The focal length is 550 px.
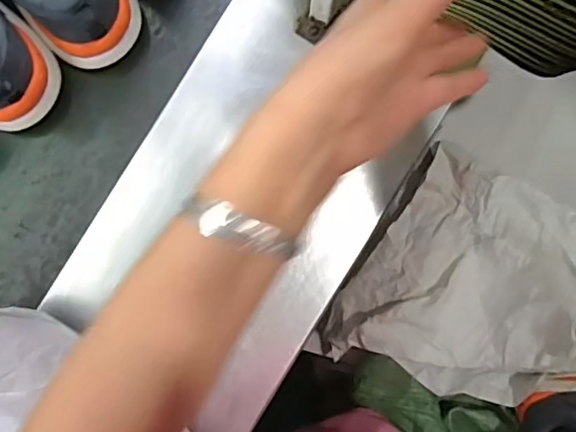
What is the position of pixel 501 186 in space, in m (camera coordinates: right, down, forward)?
(0.259, -0.036, 0.682)

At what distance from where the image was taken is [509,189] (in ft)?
2.225

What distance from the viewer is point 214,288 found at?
0.826 ft

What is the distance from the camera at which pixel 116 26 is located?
51.4 cm

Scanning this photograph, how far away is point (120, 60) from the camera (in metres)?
0.541

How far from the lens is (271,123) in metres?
0.246

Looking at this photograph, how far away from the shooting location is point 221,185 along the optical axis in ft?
0.836

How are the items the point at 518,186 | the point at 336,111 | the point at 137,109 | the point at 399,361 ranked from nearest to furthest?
the point at 336,111 < the point at 137,109 < the point at 518,186 < the point at 399,361

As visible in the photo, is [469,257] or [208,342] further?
[469,257]

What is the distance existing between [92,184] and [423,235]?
42.3 cm

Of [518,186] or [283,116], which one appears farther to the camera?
[518,186]

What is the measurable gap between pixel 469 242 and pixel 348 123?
515 millimetres

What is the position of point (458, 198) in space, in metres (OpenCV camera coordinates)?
(0.217, -0.023, 0.716)

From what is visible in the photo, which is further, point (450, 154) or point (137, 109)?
point (450, 154)

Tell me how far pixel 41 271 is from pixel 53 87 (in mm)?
183

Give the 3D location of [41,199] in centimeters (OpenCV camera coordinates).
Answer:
(-25.1, -1.7, 55.0)

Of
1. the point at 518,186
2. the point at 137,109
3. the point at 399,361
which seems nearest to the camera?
the point at 137,109

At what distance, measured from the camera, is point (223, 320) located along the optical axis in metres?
0.258

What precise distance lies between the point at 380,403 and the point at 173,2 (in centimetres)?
59.7

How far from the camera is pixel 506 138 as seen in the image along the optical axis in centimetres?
72.5

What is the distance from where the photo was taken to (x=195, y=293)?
0.252 m

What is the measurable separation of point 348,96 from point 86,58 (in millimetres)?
373

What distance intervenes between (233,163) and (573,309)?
0.569 metres
